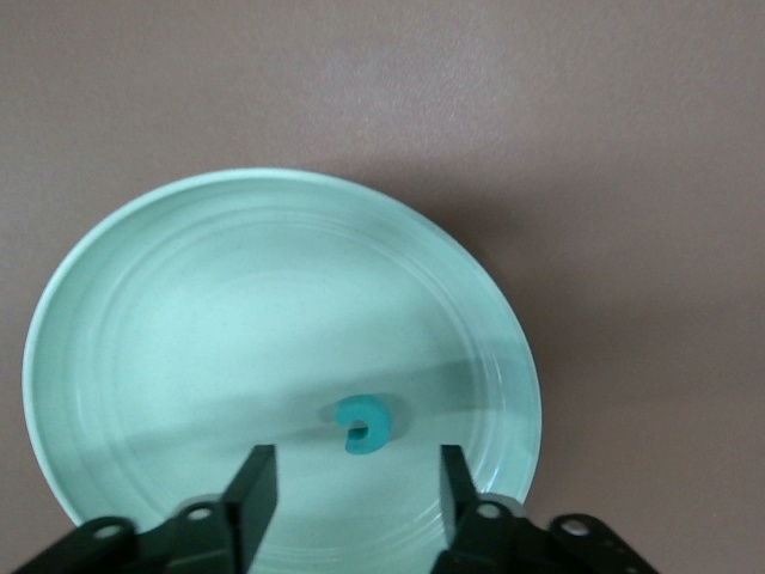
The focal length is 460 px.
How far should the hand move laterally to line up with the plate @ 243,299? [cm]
4.6 to the left
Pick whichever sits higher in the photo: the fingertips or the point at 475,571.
the fingertips
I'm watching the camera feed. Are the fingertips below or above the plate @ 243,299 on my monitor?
below
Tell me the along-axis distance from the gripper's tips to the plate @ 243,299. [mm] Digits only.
23
